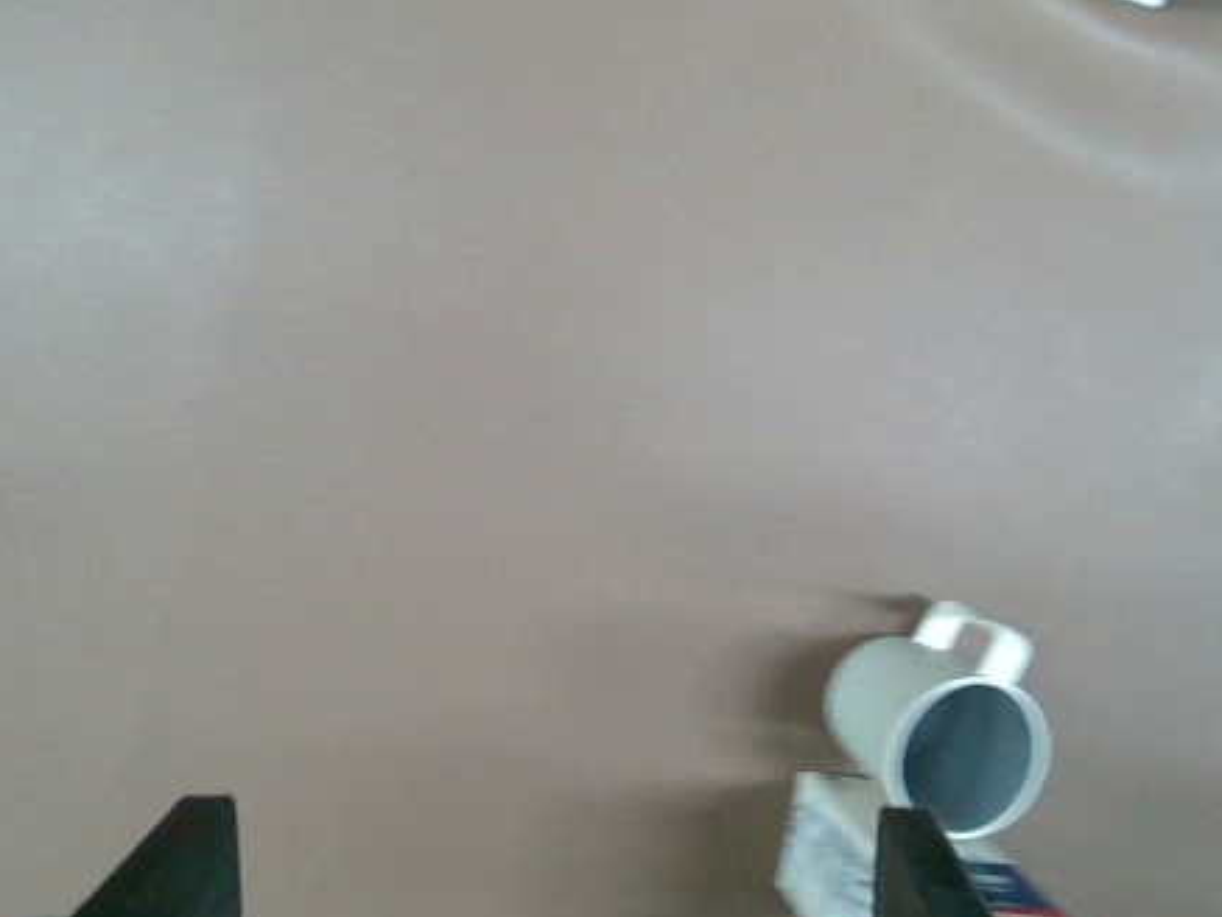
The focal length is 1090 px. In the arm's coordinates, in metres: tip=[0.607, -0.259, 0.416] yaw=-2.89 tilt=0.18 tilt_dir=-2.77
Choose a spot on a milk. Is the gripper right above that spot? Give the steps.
Milk: at (843, 879)
Spot straight below the gripper: (467, 525)
Error right in the image ≈ 0.184 m
Error up in the image ≈ -0.185 m
Image right, in the arm's axes = (cos(yaw), sin(yaw)) = (cos(-2.89), sin(-2.89)) = (-0.969, -0.249)
Image up, in the arm's axes = (-sin(yaw), cos(yaw)) = (0.249, -0.969)
Move = error right × image right + error up × image up = 0.184 × (-0.969, -0.249) + (-0.185) × (0.249, -0.969) = (-0.224, 0.133) m
Target = tip + move = (0.607, -0.259) + (-0.224, 0.133) = (0.383, -0.126) m
Length of the move = √((-0.224)² + 0.133²) = 0.261 m
Lined up (within 0.02 m)? 0.261 ≥ 0.02, so no
